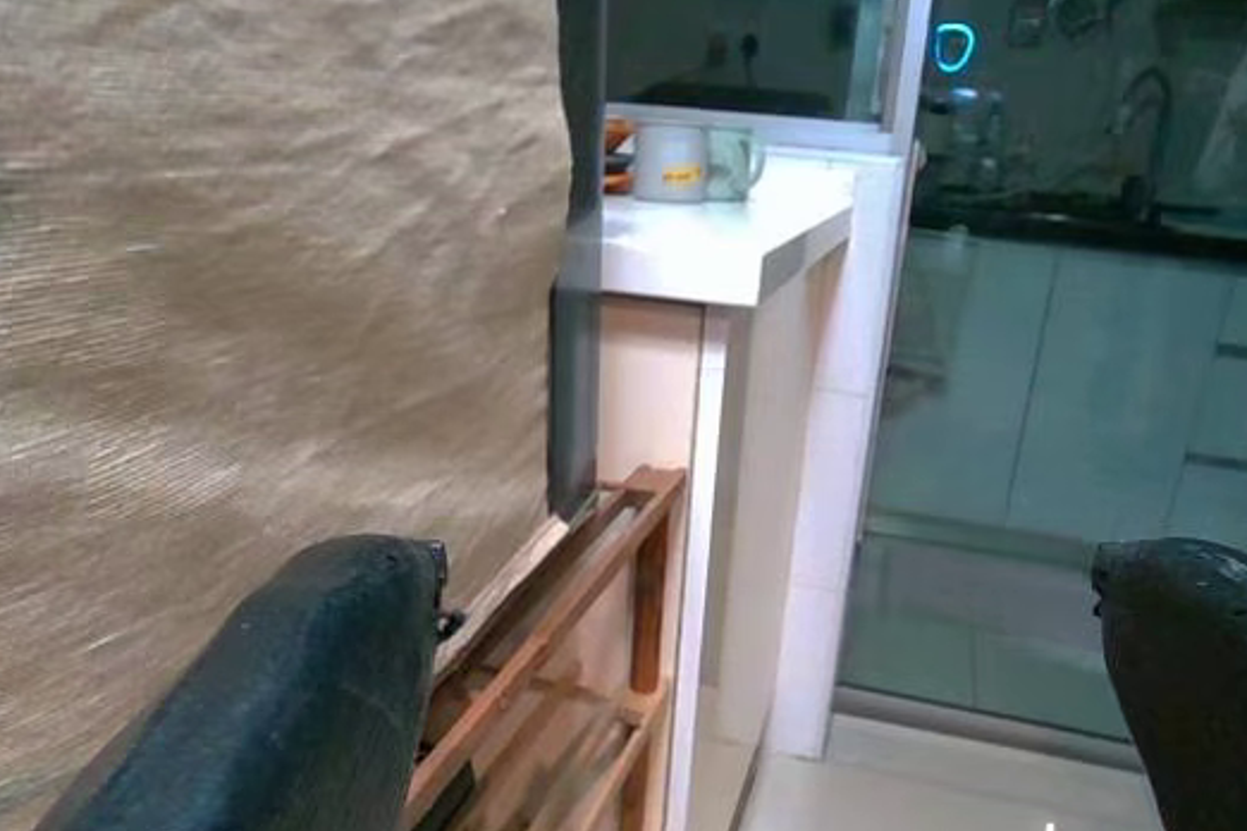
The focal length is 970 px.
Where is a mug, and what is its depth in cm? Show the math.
Location: (670, 149)
Opposite edges: (634, 162), (705, 162)
Apparent span = 705 - 634 = 71 px
Actual span ≈ 6.9 cm
Depth = focal length · actual span / apparent span = 970 · 6.9 / 71 = 94.3 cm
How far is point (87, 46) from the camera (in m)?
0.203
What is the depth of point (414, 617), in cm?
9.1
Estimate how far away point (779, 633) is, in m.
1.170
